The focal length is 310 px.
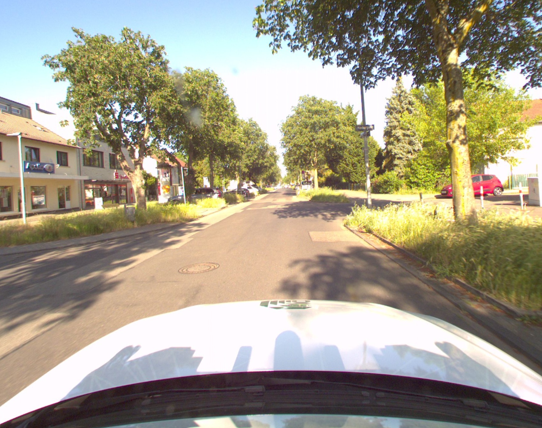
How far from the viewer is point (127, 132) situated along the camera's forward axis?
19.1 m

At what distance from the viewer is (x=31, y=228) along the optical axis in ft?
45.7

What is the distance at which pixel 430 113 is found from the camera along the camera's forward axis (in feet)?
82.0

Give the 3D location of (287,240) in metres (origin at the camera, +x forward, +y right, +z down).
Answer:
(8.49, 0.47, 0.69)

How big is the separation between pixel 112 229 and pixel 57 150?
67.5 feet

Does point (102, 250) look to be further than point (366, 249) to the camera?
Yes

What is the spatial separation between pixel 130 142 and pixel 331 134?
788 inches

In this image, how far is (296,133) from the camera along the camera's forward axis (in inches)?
1351

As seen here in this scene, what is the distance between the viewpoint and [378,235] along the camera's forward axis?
323 inches

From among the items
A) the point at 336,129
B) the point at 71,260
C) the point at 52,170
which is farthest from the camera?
the point at 336,129

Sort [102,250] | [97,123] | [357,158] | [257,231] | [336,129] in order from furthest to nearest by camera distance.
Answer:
[357,158]
[336,129]
[97,123]
[257,231]
[102,250]

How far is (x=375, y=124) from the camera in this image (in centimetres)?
1108

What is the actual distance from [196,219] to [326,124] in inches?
855

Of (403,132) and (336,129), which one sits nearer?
(336,129)

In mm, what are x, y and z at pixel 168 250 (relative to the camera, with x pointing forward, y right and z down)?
(8268, -2641, 904)

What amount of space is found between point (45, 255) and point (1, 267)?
125cm

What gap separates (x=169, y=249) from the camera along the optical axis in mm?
8383

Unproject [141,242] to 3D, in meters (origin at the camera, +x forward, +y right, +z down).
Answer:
(9.87, -3.97, 0.85)

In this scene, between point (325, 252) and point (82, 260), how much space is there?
19.0ft

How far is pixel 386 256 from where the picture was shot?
20.8 feet

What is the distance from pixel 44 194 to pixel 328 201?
935 inches

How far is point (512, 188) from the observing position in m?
22.8

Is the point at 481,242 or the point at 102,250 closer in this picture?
the point at 481,242
